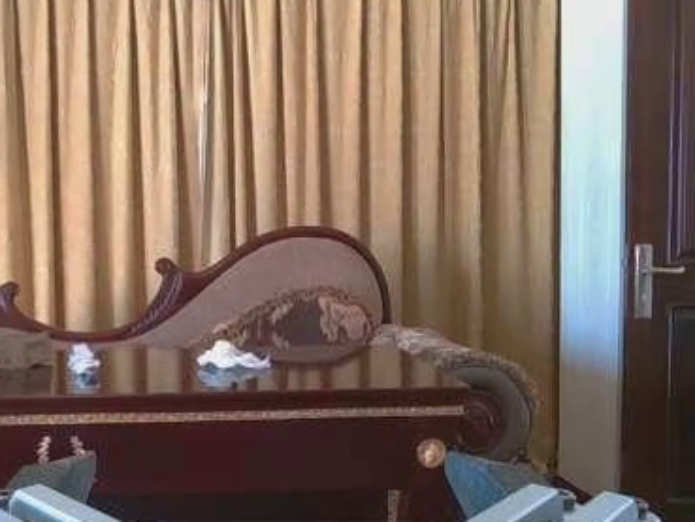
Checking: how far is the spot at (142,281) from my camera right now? 3.072m
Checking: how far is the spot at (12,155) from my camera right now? 2.957m
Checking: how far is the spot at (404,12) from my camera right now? 3.311m
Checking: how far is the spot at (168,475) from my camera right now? 1.024m
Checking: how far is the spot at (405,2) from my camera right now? 3.316m
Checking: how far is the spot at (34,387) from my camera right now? 1.040m
